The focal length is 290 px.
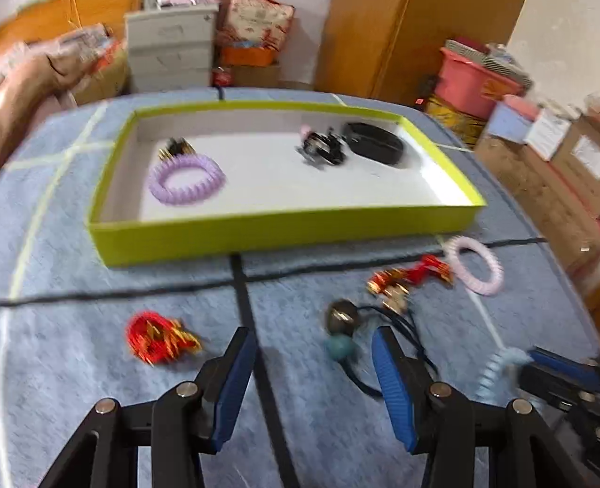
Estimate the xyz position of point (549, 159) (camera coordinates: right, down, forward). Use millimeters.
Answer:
(762, -277, 615)

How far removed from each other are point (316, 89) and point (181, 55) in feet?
2.854

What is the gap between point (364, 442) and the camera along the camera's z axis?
0.107 metres

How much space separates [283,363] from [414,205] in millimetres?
123

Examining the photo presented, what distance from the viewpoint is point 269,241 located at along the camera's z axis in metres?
0.164

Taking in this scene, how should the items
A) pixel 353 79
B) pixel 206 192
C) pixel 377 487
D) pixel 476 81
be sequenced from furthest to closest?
1. pixel 353 79
2. pixel 476 81
3. pixel 206 192
4. pixel 377 487

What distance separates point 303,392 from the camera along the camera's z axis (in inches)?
4.70

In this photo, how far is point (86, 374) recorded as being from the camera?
4.00 inches

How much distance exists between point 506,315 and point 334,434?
0.156 metres

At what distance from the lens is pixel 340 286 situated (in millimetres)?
163

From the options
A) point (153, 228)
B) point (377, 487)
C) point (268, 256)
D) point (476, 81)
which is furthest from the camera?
point (476, 81)

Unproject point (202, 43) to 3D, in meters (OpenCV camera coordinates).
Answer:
(-0.415, -0.847, 0.955)

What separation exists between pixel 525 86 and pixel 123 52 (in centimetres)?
164.8

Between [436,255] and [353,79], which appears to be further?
[353,79]

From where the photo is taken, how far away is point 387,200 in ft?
0.739

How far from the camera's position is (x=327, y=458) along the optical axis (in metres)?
0.100

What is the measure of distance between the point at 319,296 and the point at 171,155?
6.30 inches

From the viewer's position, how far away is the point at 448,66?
0.824m

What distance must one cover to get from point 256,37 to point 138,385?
5.292 feet

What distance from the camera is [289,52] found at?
58.02 inches

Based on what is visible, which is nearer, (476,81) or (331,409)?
(331,409)

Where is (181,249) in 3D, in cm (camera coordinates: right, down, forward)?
(-6.4, 0.3, 14.8)

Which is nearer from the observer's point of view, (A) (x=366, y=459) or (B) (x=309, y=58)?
(A) (x=366, y=459)
